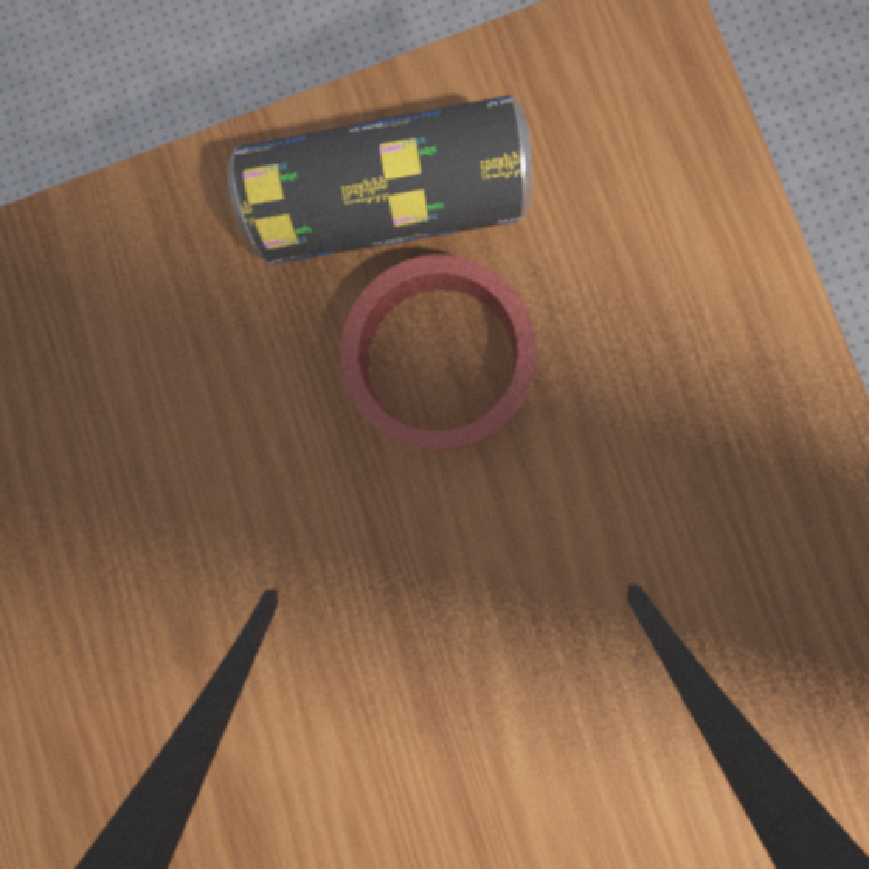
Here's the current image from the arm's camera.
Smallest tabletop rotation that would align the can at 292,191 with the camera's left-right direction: 8 degrees
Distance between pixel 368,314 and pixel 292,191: 6.1 centimetres
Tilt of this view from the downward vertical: 5 degrees
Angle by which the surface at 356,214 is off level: 52 degrees
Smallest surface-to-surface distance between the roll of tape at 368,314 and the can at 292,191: 1.0 centimetres
